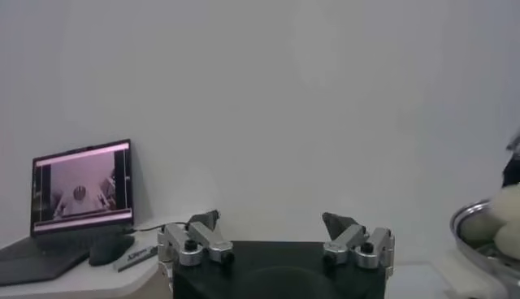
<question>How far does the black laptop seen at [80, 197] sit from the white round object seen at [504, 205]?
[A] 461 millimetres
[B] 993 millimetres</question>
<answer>[B]</answer>
